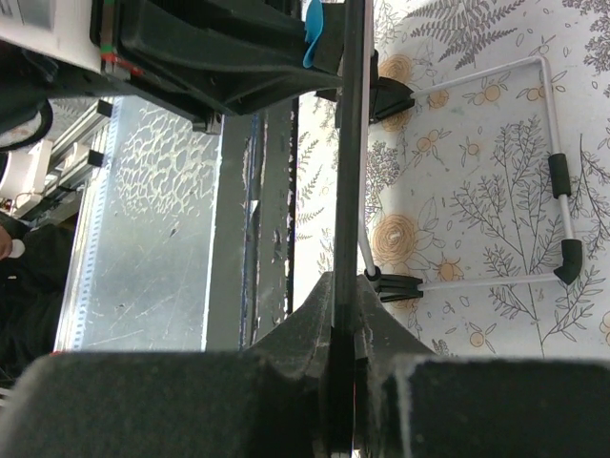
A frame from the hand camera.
Find the depth of the surface at (235, 138). -> 50.0 centimeters
The surface at (56, 244) — depth? -> 102.9 centimeters
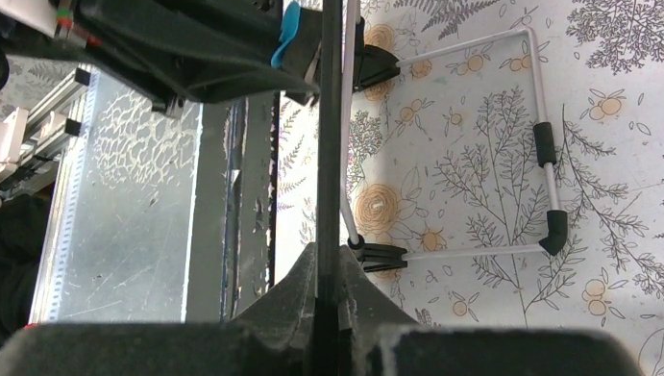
Find the depth of the surface at (15, 92). -> 185.6 centimeters
The surface at (420, 69) — depth? -> 33.5 centimeters
